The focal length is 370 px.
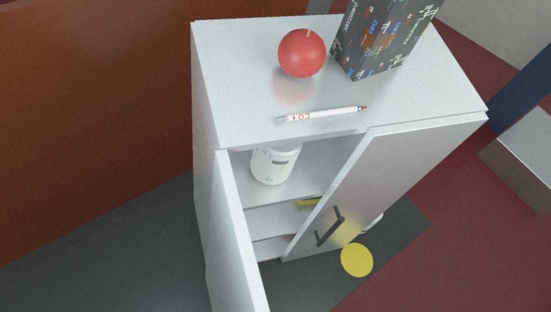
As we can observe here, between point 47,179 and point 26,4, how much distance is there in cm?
57.1

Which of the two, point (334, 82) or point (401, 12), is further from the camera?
point (334, 82)

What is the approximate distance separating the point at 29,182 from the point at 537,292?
2.541 metres

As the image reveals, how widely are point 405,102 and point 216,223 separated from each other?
32.1 centimetres

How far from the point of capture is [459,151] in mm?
2571

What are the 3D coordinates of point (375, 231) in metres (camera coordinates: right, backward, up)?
(0.302, -1.134, -0.229)

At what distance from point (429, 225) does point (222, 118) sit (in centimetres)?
94.3

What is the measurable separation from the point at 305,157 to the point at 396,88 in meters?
0.226

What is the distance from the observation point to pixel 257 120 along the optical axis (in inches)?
18.51

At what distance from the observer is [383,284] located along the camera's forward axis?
2002mm

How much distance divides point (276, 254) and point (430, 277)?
4.605ft

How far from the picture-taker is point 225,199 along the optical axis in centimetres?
42.4

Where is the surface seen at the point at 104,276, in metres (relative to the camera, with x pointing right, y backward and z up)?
(-0.429, -0.938, -0.302)

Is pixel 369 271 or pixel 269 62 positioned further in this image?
pixel 369 271

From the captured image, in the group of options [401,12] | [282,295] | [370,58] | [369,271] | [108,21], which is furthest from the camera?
[369,271]

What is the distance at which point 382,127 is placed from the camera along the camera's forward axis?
50.1cm

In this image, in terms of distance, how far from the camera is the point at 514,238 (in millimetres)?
2293

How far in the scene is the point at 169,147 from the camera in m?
1.368

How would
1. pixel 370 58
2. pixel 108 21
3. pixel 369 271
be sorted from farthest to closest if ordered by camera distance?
pixel 369 271
pixel 108 21
pixel 370 58

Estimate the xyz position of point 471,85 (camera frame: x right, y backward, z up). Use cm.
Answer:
(30.1, -57.5, 10.8)

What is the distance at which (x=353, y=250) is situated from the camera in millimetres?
1087

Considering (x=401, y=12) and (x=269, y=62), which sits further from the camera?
(x=269, y=62)
